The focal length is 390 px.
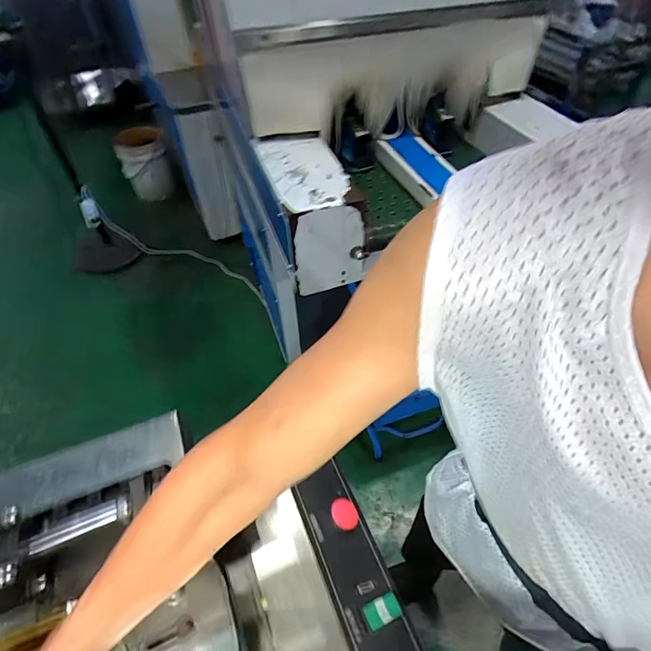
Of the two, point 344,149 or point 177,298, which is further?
point 177,298

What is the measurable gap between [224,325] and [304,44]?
1.721 m

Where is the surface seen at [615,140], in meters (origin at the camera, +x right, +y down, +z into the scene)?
(0.126, -0.080, 0.171)

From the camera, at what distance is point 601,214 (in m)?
0.171

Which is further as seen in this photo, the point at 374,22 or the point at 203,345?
the point at 203,345

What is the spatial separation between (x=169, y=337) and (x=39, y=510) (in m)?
1.932

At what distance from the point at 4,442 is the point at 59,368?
0.433 meters

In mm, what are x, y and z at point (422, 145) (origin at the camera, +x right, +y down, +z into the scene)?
(233, -433, 947)

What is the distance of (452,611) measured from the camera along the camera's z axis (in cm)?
111.5

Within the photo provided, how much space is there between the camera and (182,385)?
8.092 feet

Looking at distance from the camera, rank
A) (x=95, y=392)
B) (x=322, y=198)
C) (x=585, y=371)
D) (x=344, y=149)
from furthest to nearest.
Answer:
(x=95, y=392) → (x=344, y=149) → (x=322, y=198) → (x=585, y=371)

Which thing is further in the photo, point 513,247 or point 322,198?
point 322,198

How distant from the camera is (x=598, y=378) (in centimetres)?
20.3

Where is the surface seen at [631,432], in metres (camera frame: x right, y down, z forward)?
(0.155, 0.054, 0.200)

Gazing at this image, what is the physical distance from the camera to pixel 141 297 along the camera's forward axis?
2.227 metres

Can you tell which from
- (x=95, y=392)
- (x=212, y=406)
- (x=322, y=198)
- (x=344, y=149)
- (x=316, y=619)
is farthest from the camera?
(x=212, y=406)

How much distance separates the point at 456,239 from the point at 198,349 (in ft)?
7.680

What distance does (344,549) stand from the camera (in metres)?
0.535

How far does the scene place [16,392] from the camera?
1881 millimetres

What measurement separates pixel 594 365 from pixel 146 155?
2636mm

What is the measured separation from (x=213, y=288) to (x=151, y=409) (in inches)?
33.37

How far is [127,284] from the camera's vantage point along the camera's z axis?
2190 millimetres

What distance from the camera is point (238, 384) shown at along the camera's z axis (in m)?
2.569
